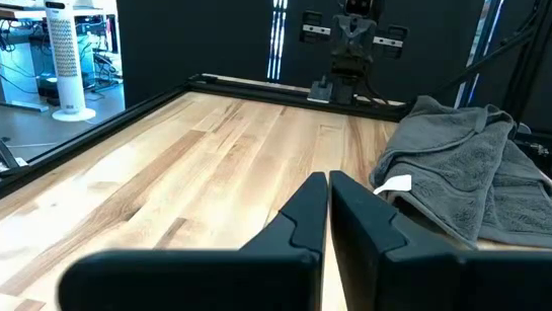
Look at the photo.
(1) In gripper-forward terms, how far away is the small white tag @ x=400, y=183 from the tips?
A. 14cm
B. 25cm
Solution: B.
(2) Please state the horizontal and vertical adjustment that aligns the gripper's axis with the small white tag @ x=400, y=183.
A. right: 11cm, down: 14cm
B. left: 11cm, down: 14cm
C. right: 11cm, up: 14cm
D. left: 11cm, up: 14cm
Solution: A.
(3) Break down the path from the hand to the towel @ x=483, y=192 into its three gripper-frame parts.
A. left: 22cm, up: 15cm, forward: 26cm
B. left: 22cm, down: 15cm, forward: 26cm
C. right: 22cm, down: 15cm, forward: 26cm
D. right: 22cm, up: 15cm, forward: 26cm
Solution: C.
